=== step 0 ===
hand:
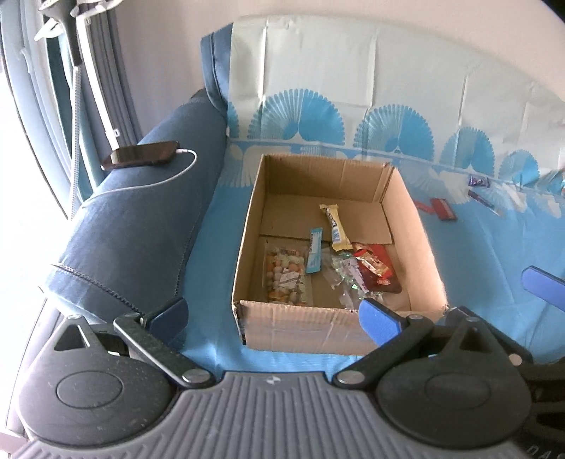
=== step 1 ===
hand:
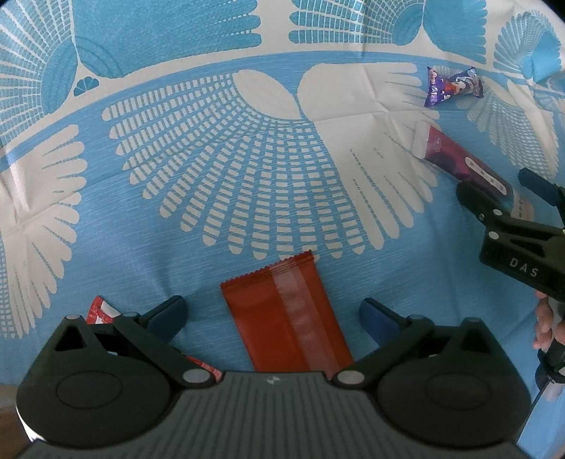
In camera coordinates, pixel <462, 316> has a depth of 14 centimetres.
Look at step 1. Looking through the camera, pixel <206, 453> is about 3 centimetres away.
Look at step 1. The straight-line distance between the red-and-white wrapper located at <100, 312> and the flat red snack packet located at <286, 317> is 12 centimetres.
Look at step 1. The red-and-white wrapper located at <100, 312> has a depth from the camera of 14 centimetres.
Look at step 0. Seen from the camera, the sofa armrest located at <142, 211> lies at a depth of 38 centimetres.
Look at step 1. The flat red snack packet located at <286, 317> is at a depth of 14 centimetres.
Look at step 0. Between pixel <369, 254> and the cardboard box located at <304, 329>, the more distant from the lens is pixel <369, 254>.
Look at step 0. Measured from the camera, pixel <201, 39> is 58 centimetres away.
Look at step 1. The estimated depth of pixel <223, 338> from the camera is 14 centimetres.
